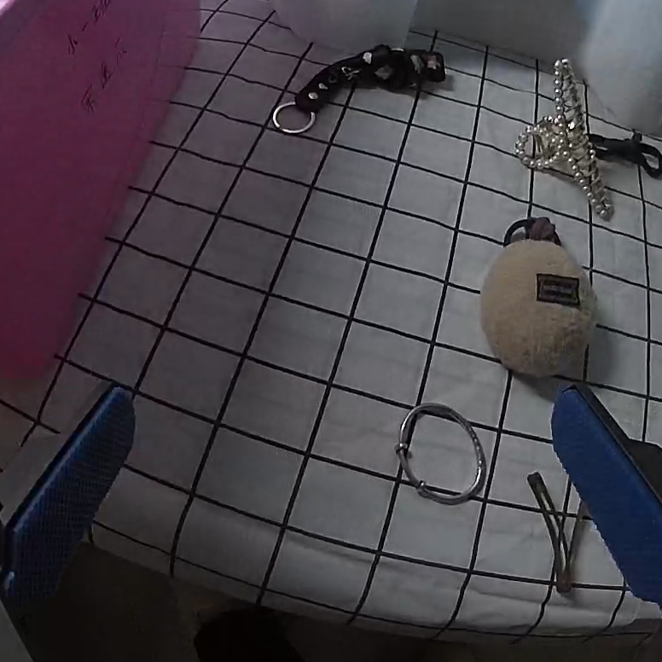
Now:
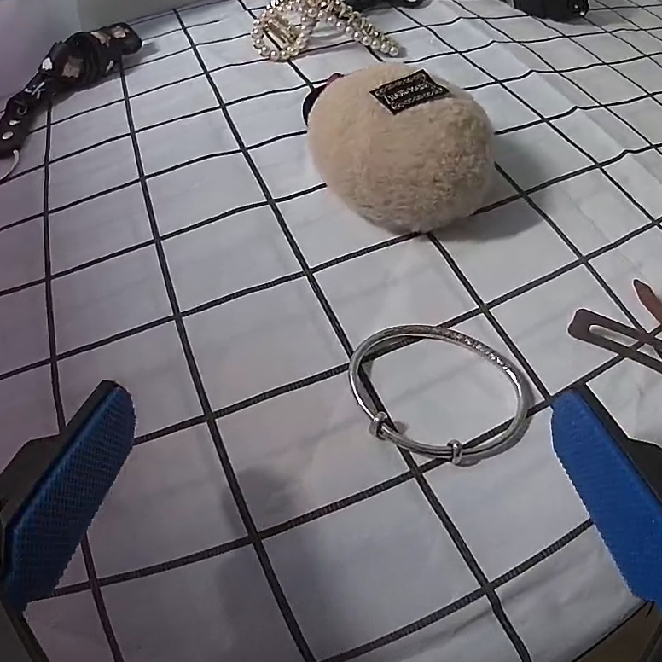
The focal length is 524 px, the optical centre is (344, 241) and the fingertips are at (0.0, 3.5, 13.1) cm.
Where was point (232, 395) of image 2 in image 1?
[347, 381]
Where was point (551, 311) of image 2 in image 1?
[531, 459]
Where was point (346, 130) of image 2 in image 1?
[509, 285]
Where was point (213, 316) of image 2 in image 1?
[368, 332]
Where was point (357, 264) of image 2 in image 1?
[459, 357]
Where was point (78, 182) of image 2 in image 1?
[343, 177]
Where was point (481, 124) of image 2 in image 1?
[581, 337]
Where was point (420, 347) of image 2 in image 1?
[452, 425]
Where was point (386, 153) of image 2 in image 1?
[515, 319]
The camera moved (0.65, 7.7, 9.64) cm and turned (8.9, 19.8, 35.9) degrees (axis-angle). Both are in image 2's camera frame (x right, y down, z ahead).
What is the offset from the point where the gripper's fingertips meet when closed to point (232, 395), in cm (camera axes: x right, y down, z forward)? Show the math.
Same point in image 1: (347, 381)
Lens distortion: small
Without the rotation = (347, 381) rotated by (-8.9, -19.8, -35.9) degrees = (284, 500)
Parallax in y = 500 − 395 = 105 px
Pixels from centre = 500 − 241 = 259 px
Depth = (focal length × move down − pixels from centre × move ahead) / parallax = (524 × 7.7 − 259 × 9.64) / 105 = (4034.8 − 2496.76) / 105 = 1538.04 / 105 = 14.6 cm
Right of the camera ≈ -3.3 cm
Down from the camera ≈ 4.5 cm
Offset = (right, down, depth) − fingertips = (-3.3, 4.5, 14.6) − (0.0, 3.5, 13.1) = (-3.3, 1.0, 1.5) cm
Between the fingers? maybe
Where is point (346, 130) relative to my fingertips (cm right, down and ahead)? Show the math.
Same point in image 1: (509, 285)
Lens distortion: small
Without the rotation = (509, 285) rotated by (-8.9, -19.8, -35.9) degrees = (354, 312)
Parallax in y = 312 − 130 = 182 px
Pixels from centre = 312 − 241 = 71 px
Depth = (focal length × move down − pixels from centre × move ahead) / parallax = (524 × 7.7 − 71 × 9.64) / 182 = (4034.8 − 684.44) / 182 = 3350.36 / 182 = 18.4 cm
Right of the camera = (x − centre x) × depth / focal length = (346 − 344) × 18.4 / 524 = 0.1 cm
Down from the camera = (y − centre y) × depth / focal length = (130 − 241) × 18.4 / 524 = -3.9 cm
Offset = (right, down, depth) − fingertips = (0.1, -3.9, 18.4) − (0.0, 3.5, 13.1) = (0.1, -7.4, 5.3) cm
Between the fingers? no
